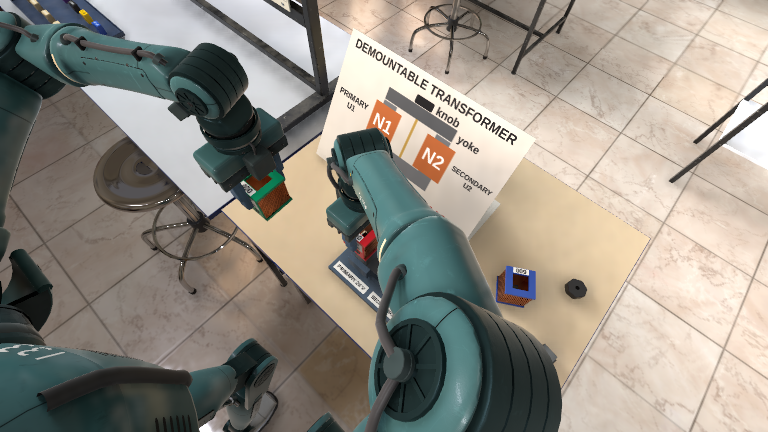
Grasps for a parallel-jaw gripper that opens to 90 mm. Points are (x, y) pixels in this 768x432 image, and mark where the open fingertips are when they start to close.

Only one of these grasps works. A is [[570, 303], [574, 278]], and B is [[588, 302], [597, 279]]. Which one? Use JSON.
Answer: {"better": "A", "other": "misses"}

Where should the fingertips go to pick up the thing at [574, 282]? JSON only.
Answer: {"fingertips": [[563, 279], [583, 303]]}

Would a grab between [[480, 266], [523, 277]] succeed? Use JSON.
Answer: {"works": false, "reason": "finger_hits_object"}

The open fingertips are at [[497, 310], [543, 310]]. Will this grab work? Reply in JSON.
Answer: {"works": false, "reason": "slips"}

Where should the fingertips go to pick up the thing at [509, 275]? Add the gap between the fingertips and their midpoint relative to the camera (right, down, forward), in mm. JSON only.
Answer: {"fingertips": [[493, 281], [537, 289]], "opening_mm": 87, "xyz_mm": [260, 137, 712]}

